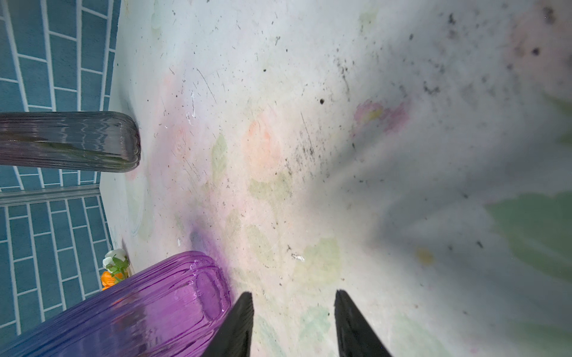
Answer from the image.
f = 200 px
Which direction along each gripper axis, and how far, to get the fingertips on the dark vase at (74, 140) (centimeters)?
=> 35.0 centimeters to the left, 0.2 centimeters up and 25.7 centimeters forward in the hand's frame.
